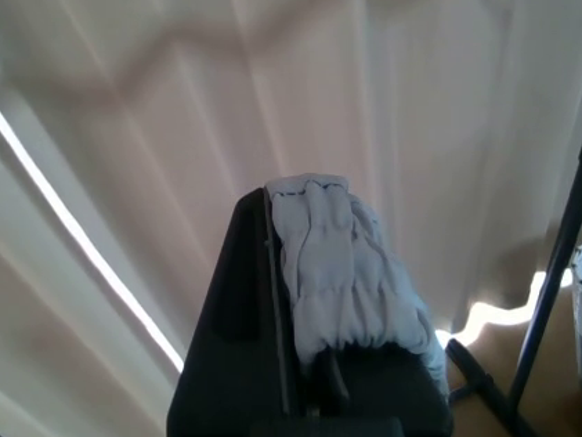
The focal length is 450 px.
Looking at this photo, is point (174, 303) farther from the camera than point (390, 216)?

no

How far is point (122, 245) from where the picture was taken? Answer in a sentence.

That's 555 millimeters.

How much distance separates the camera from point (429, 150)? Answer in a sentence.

The camera is 763 millimeters from point (429, 150).

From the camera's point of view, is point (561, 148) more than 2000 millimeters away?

no

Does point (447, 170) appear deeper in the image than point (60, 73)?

yes

